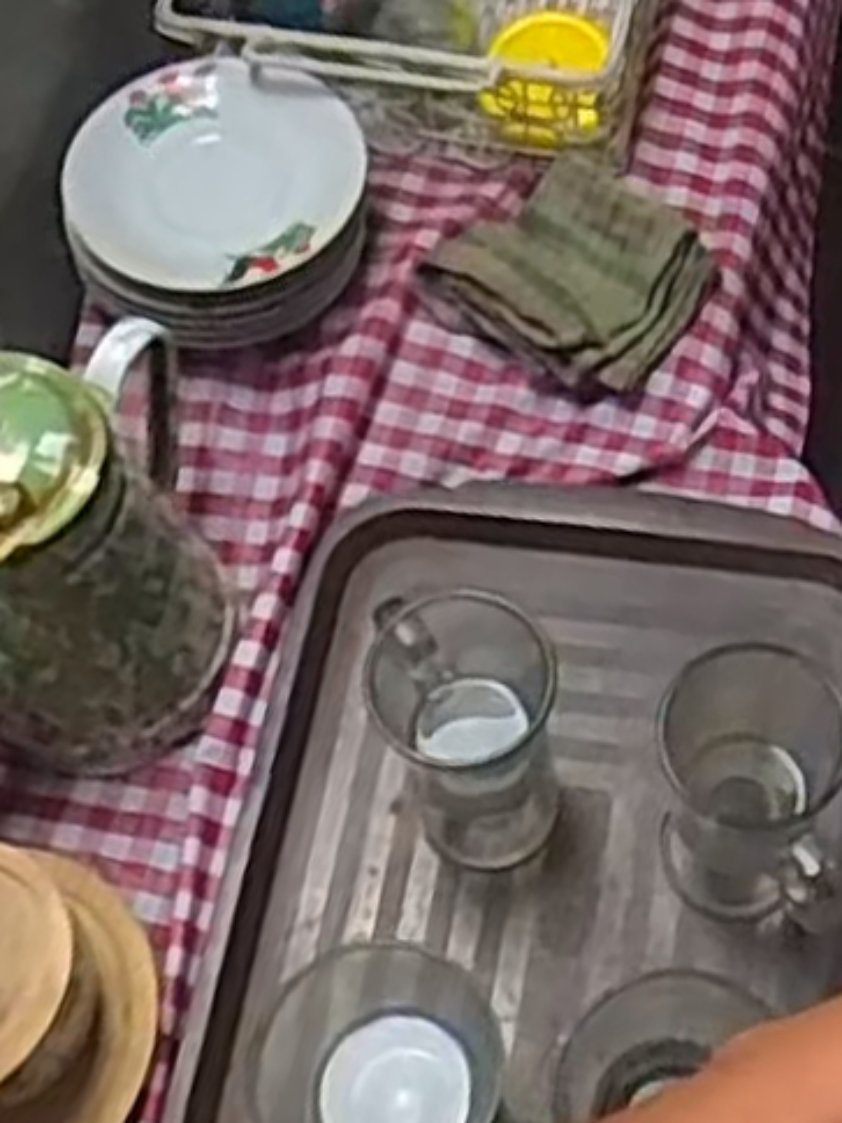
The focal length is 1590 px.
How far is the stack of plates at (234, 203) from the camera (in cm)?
84.2
